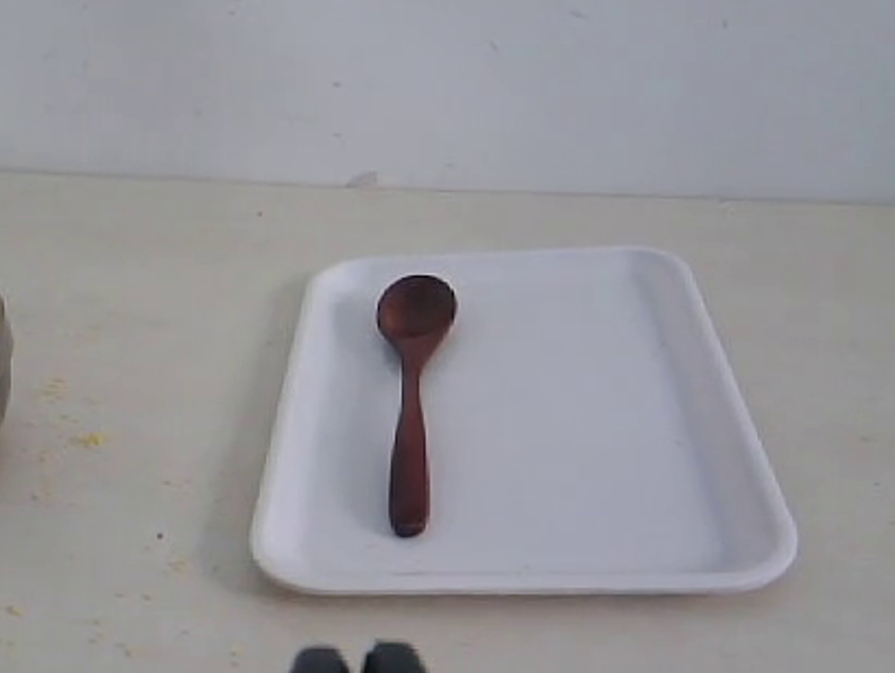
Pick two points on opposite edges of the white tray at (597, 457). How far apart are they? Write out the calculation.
True size ≈ 19.7 cm
Edge pixels: (276, 424), (750, 418)
Size in pixels = √((750 − 276)² + (424 − 418)²) = 474 px
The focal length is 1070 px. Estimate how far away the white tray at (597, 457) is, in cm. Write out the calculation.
Distance = focal length × true size / size in pixels = 1070 × 19.7 / 474 = 44.5 cm
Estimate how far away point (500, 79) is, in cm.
63.0
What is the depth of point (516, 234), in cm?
62.2
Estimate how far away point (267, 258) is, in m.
0.619
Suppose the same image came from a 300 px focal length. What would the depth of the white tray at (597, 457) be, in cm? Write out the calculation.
Distance = focal length × true size / size in pixels = 300 × 19.7 / 474 = 12.5 cm
